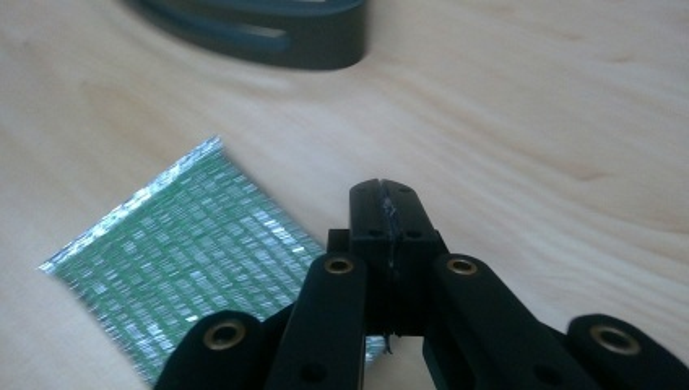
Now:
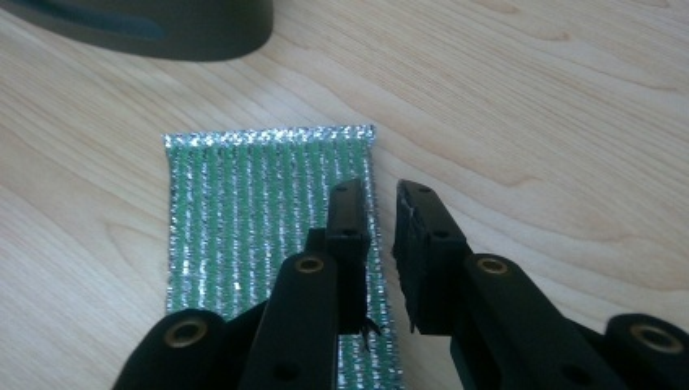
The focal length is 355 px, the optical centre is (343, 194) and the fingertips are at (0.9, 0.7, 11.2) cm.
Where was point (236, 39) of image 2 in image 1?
[340, 54]
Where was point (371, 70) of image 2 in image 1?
[454, 80]
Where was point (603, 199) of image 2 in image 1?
[678, 195]
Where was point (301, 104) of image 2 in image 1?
[396, 106]
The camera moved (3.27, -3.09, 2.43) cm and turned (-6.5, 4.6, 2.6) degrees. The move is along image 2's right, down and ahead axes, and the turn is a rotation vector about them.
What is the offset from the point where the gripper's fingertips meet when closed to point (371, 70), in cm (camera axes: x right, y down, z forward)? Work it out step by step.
Same point in image 1: (454, 80)
Lens distortion: small
With the camera's turn undone = (454, 80) rotated by (6.5, -4.6, -2.6) degrees = (421, 32)
Shift in x = 421 − 371 = 50 px
Pixels from centre = 421 − 343 = 78 px
Depth = (focal length × move right − pixels from centre × move ahead) ÷ shift = (355 × 3.27 − 78 × 2.43) ÷ 50 = (1160.85 − 189.54) ÷ 50 = 971.31 ÷ 50 = 19.4 cm
Right of the camera = (x − centre x) × depth ÷ focal length = (371 − 343) × 19.4 ÷ 355 = 1.5 cm
Down from the camera = (y − centre y) × depth ÷ focal length = (70 − 194) × 19.4 ÷ 355 = -6.8 cm
From the fingertips = (right, down, depth) − fingertips = (1.5, -6.8, 19.4) − (0.9, 0.7, 11.2) = (0.6, -7.5, 8.2) cm
Between the fingers? no
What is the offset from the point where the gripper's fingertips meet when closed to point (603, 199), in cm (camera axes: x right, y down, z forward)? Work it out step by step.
Same point in image 1: (678, 195)
Lens distortion: small
With the camera's turn undone = (678, 195) rotated by (6.5, -4.6, -2.6) degrees = (629, 142)
Shift in y = 142 − 199 = -57 px
Pixels from centre = 142 − 194 = -52 px
Depth = (focal length × move down − pixels from centre × move ahead) ÷ shift = (355 × (-3.09) − (-52) × 2.43) ÷ (-57) = (-1096.95 − (-126.36)) ÷ (-57) = -970.59 ÷ (-57) = 17.0 cm
Right of the camera ≈ 12.6 cm
Down from the camera ≈ 0.2 cm
From the fingertips = (right, down, depth) − fingertips = (12.6, 0.2, 17.0) − (0.9, 0.7, 11.2) = (11.7, -0.5, 5.8) cm
Between the fingers? no
